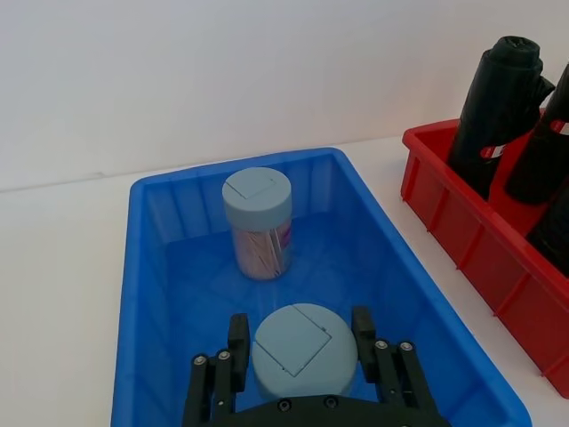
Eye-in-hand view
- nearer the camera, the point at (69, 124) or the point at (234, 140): the point at (69, 124)
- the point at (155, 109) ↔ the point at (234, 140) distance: 3.5 in
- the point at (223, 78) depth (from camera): 13.8 in
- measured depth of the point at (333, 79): 15.0 in
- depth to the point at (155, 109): 13.9 in
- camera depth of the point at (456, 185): 10.6 in
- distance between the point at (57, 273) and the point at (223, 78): 9.2 in
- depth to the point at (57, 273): 11.6 in
